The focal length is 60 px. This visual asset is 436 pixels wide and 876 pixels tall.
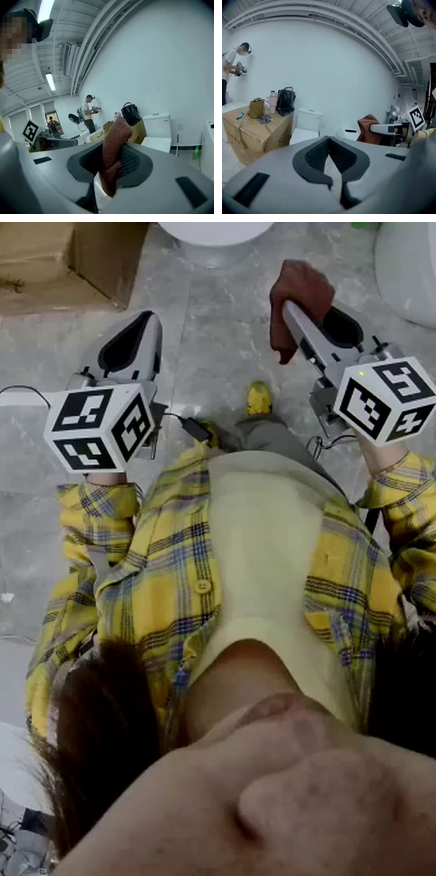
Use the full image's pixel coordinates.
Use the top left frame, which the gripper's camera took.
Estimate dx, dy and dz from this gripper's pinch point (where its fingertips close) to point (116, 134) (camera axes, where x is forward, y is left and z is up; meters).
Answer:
(-0.017, -0.014, 0.014)

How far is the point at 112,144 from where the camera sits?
8.4 cm

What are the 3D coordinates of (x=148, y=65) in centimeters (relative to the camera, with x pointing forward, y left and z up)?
(71.6, -59.8, 61.7)

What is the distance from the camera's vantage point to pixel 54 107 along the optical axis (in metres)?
3.101

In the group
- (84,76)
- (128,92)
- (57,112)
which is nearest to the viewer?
(128,92)

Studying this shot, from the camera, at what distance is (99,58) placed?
1.502 m

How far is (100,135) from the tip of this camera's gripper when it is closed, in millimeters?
940

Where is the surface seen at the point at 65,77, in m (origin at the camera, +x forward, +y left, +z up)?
(2.275, 1.759, 1.257)

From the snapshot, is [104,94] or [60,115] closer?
[104,94]

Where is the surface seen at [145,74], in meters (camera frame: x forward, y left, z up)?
(0.798, -0.573, 0.504)

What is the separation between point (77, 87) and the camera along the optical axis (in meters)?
3.056

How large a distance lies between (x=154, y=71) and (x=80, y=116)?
74.34 inches

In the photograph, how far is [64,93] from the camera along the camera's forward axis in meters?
3.246

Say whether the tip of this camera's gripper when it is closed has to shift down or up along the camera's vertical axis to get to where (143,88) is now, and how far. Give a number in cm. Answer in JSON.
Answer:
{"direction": "up", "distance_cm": 34.7}

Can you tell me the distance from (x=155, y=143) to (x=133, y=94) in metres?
0.840

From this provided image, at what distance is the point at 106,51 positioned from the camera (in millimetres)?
1243

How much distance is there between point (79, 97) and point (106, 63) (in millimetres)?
2867

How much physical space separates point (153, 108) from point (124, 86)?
65.9 centimetres

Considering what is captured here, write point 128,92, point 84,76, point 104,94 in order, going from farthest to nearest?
point 84,76, point 104,94, point 128,92

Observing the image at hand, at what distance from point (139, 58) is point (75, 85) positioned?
272.1cm

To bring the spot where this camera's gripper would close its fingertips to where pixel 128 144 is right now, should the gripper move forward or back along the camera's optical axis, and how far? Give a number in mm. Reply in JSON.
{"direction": "back", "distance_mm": 22}

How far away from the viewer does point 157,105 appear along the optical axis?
2.522 feet

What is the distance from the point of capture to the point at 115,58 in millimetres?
1122

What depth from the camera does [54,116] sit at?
3.090m

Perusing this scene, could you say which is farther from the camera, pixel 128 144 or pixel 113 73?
pixel 113 73

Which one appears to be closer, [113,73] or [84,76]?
[113,73]

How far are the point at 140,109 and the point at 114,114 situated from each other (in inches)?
28.99
